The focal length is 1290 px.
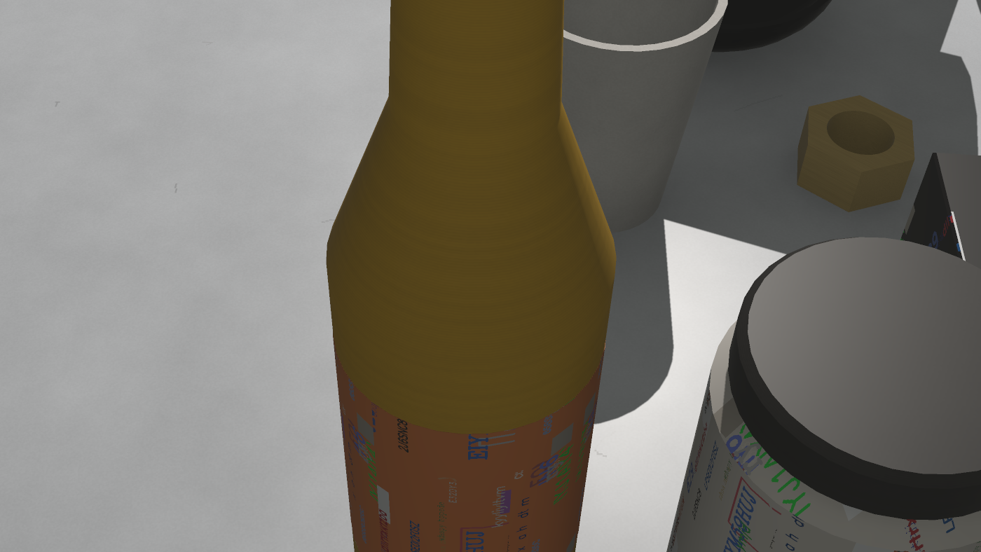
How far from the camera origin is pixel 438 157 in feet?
0.747

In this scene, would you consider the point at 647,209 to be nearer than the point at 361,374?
No

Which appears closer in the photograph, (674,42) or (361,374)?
(361,374)

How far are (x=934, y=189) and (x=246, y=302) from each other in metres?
0.225

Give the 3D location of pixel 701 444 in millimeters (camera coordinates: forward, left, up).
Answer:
(293, -48, -38)

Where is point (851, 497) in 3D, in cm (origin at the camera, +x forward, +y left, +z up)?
(25.4, -7.1, -4.4)

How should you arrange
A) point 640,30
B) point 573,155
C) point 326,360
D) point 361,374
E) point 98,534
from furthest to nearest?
1. point 640,30
2. point 326,360
3. point 98,534
4. point 361,374
5. point 573,155

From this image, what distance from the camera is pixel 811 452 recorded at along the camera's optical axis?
252 mm

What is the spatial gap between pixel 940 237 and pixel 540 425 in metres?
0.167

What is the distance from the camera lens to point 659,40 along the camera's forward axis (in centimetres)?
45.7

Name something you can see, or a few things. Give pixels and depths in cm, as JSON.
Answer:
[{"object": "nut", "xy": [847, 169], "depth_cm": 46.5}]

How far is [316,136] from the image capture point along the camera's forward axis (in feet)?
1.632

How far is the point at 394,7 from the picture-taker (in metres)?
0.216

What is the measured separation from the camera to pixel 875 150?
0.492 metres

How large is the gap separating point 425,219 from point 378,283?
0.062ft

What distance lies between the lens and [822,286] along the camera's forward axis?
0.914ft

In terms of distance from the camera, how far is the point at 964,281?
0.921 ft

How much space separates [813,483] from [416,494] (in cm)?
8.5
